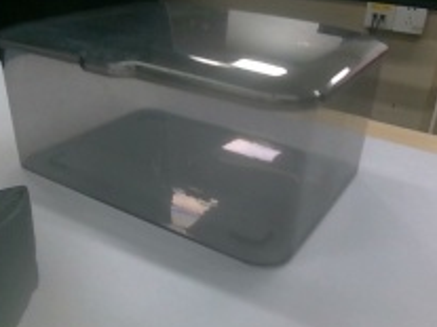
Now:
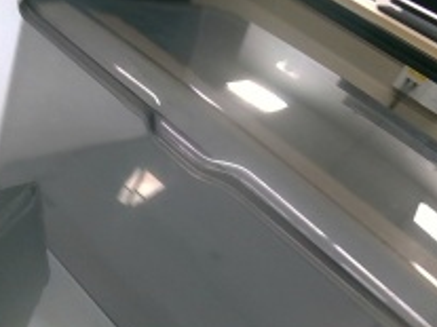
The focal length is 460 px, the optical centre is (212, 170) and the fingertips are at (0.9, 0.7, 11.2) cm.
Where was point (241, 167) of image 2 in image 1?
[135, 61]
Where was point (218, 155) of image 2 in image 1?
[123, 62]
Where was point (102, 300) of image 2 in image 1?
[116, 204]
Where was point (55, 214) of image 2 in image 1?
[72, 173]
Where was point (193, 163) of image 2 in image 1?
[114, 76]
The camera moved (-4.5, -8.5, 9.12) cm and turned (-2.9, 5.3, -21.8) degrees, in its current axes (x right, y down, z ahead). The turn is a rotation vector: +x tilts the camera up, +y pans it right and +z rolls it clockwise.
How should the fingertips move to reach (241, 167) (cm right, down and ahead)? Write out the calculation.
Same point in image 1: (135, 61)
Lens distortion: small
Corrected for the turn = (135, 61) rotated by (2.9, -5.3, 21.8) degrees = (142, 5)
Shift in y = 5 − 167 = -162 px
Pixels from centre = 5 − 170 = -165 px
Depth = (focal length × move down − pixels from centre × move ahead) / shift = (460 × (-8.5) − (-165) × 9.12) / (-162) = (-3910 − (-1504.8)) / (-162) = -2405.2 / (-162) = 14.8 cm
Right of the camera = (x − centre x) × depth / focal length = (241 − 212) × 14.8 / 460 = 0.9 cm
Down from the camera = (y − centre y) × depth / focal length = (167 − 170) × 14.8 / 460 = -0.1 cm
Offset = (right, down, depth) − fingertips = (0.9, -0.1, 14.8) − (0.9, 0.7, 11.2) = (0.0, -0.8, 3.6) cm
If I closed now, would that point be between the fingertips? no
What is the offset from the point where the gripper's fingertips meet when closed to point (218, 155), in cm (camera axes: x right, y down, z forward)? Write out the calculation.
Same point in image 1: (123, 62)
Lens distortion: small
Corrected for the turn = (123, 62) rotated by (2.9, -5.3, 21.8) degrees = (130, 1)
Shift in y = 1 − 155 = -154 px
Pixels from centre = 1 − 170 = -169 px
Depth = (focal length × move down − pixels from centre × move ahead) / shift = (460 × (-8.5) − (-169) × 9.12) / (-154) = (-3910 − (-1541.28)) / (-154) = -2368.72 / (-154) = 15.4 cm
Right of the camera = (x − centre x) × depth / focal length = (218 − 212) × 15.4 / 460 = 0.2 cm
Down from the camera = (y − centre y) × depth / focal length = (155 − 170) × 15.4 / 460 = -0.5 cm
Offset = (right, down, depth) − fingertips = (0.2, -0.5, 15.4) − (0.9, 0.7, 11.2) = (-0.7, -1.2, 4.2) cm
If I closed now, would that point be between the fingertips? no
